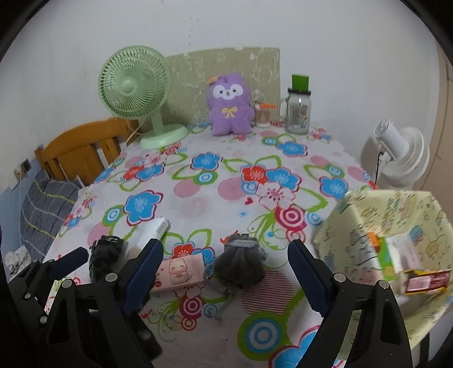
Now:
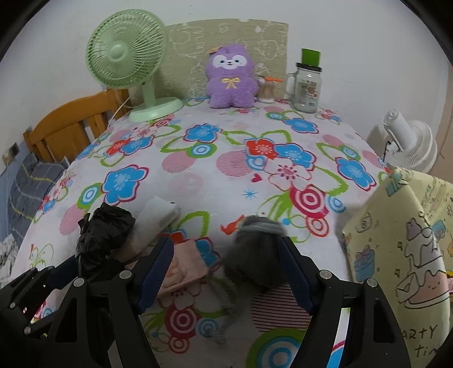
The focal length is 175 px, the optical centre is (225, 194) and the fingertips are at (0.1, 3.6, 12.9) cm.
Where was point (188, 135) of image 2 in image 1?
[194, 163]
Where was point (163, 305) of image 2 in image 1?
[178, 295]
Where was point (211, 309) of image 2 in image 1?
[213, 297]
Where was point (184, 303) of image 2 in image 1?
[194, 293]
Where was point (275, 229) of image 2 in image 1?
[249, 244]
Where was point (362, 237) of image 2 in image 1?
[326, 244]
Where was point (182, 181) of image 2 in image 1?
[190, 205]
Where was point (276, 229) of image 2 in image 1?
[250, 243]
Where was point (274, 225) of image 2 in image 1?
[250, 241]
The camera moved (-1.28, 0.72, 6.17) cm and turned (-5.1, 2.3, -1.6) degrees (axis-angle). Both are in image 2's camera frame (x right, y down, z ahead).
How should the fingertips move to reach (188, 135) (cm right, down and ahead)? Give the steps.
In image 1: (194, 163)
Lens distortion: too large to triangulate
Depth ≈ 31.3 cm
Right of the camera ≈ -6.9 cm
Down from the camera ≈ -11.1 cm
From the fingertips = (right, down, depth) - fingertips = (-6.9, -11.1, 31.3) - (0.1, 3.6, 12.9) = (-7.0, -14.7, 18.4) cm
Would closing now pinch that exact spot? no
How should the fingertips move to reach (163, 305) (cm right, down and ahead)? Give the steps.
In image 1: (178, 295)
Lens distortion: large, but it has little effect on this depth
Corrected for the turn = (178, 295) rotated by (5.1, -2.3, 1.6) degrees = (170, 275)
Shift in y = 275 - 305 = -30 px
Pixels from centre = 275 - 194 = 81 px
Depth = (focal length * move down - pixels from centre * move ahead) / shift = (175 * 0.72 - 81 * 6.17) / (-30) = (126 - 499.77) / (-30) = -373.77 / (-30) = 12.5 cm
Right of the camera ≈ -5.5 cm
Down from the camera ≈ 9.9 cm
From the fingertips = (right, down, depth) - fingertips = (-5.5, 9.9, 12.5) - (0.1, 3.6, 12.9) = (-5.6, 6.3, -0.4) cm
Would closing now pinch that exact spot? no
